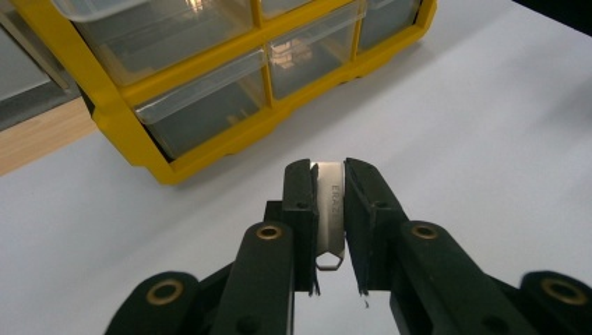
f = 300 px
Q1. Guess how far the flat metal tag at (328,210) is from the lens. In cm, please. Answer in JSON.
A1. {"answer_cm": 9.4}

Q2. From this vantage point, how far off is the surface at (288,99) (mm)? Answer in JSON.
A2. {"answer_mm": 333}

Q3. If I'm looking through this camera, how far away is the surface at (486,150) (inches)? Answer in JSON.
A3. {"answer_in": 12.8}

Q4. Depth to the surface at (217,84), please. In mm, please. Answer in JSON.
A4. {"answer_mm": 247}

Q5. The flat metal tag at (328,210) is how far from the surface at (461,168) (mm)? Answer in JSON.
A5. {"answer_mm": 274}

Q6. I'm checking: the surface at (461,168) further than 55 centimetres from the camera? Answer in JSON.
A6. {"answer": false}

